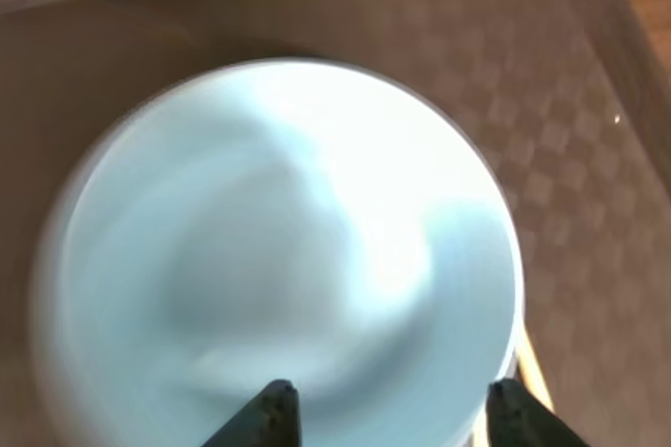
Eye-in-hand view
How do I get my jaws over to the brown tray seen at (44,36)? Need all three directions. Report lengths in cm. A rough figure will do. Left: 12 cm, up: 5 cm, forward: 12 cm.
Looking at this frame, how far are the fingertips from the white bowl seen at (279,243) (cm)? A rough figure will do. ~9 cm.
